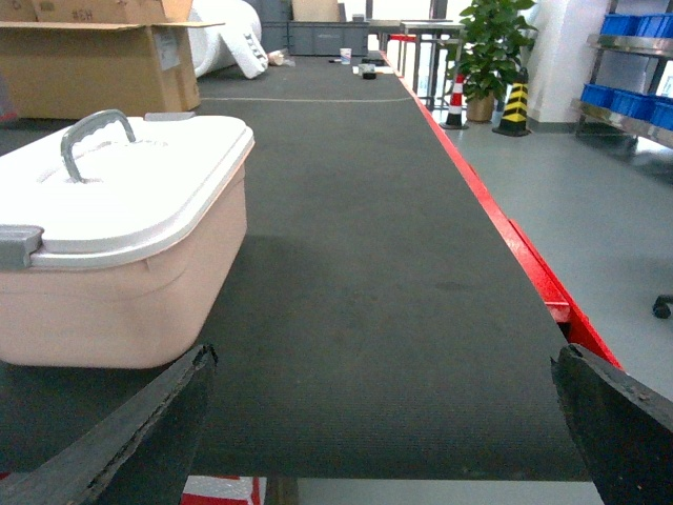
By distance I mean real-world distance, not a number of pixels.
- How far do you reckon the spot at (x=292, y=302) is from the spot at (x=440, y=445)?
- 22 centimeters
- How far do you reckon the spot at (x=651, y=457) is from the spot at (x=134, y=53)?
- 133 centimeters
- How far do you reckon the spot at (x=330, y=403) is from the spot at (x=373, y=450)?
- 5 centimeters
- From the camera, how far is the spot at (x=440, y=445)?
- 34 centimeters
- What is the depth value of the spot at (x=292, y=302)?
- 47 centimeters
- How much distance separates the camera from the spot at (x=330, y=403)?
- 36 centimeters
